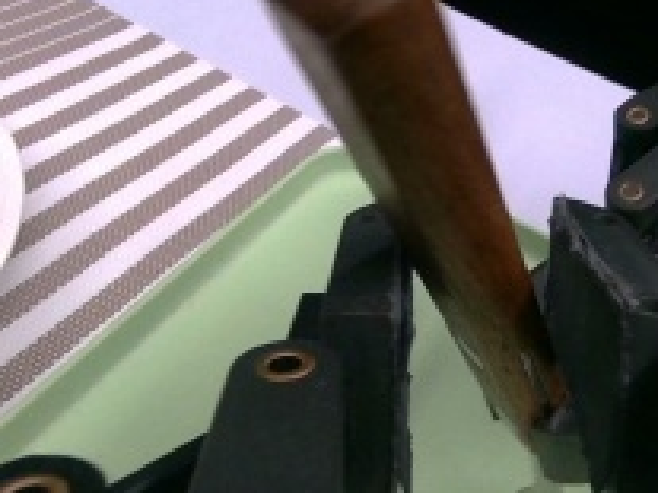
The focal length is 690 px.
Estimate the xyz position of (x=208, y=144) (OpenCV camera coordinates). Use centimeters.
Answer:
(-5.6, -4.9, 33.6)

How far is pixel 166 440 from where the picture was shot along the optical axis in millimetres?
227

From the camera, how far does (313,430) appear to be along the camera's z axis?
0.065m

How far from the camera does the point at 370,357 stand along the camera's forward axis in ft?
0.259

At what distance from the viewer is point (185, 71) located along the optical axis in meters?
0.375

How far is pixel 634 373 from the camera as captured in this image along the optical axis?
0.073 m

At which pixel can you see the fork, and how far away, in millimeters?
(383, 71), 65 millimeters

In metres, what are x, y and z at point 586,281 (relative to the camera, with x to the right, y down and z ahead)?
(0.033, 0.005, 0.085)

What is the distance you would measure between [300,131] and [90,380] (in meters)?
0.169

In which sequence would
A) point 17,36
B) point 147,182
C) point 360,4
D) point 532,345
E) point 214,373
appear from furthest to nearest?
point 17,36, point 147,182, point 214,373, point 532,345, point 360,4

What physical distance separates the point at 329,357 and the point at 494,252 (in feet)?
0.121

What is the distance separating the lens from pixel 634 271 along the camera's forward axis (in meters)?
0.081

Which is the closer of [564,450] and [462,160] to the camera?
[462,160]

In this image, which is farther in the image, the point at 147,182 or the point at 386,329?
the point at 147,182

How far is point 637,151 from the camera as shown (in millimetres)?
152

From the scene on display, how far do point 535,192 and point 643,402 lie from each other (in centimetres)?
29.2

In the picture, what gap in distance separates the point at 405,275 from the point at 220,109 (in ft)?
0.932

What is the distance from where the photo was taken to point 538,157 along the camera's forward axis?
14.81 inches
